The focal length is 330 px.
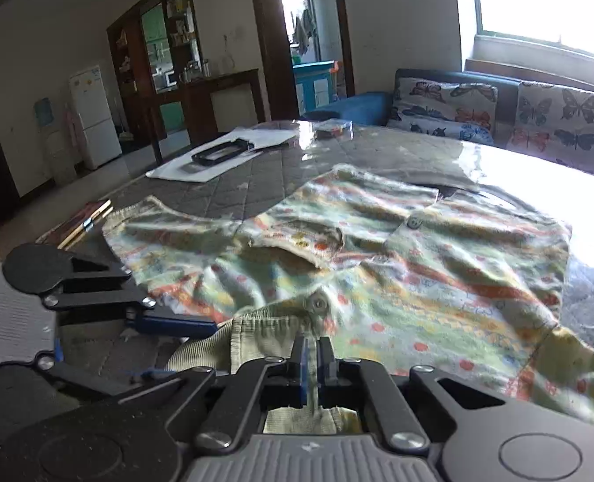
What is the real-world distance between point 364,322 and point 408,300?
4.3cm

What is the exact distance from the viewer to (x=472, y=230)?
0.30m

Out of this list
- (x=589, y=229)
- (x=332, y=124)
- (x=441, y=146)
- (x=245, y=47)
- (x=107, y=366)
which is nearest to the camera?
(x=107, y=366)

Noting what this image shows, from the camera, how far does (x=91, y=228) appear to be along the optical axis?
47.0cm

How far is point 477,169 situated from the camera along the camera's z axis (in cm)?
44.5

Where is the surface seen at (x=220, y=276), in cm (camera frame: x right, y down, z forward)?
(-7.0, 3.2, 29.3)

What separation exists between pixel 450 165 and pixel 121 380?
0.51 m

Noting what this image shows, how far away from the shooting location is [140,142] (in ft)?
13.57

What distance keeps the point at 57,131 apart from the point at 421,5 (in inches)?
180.78

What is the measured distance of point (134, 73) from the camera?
11.946 feet

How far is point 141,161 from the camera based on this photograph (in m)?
3.55

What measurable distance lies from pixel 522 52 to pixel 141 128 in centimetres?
443.2

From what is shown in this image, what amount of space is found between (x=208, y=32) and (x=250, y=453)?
3.48 m

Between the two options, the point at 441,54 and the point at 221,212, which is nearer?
the point at 221,212

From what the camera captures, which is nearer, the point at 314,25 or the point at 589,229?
the point at 589,229

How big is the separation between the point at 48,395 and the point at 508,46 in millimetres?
2759

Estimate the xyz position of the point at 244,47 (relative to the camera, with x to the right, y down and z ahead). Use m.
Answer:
(-0.475, -1.737, 2.547)

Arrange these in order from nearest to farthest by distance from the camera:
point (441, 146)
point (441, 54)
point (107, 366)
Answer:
point (107, 366), point (441, 146), point (441, 54)

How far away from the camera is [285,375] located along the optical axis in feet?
0.31

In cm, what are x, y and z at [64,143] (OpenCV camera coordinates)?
(-326.0, -141.8, 361.5)

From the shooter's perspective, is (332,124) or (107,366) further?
(332,124)

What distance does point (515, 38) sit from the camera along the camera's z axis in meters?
1.73

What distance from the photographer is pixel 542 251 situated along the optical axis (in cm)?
25.5
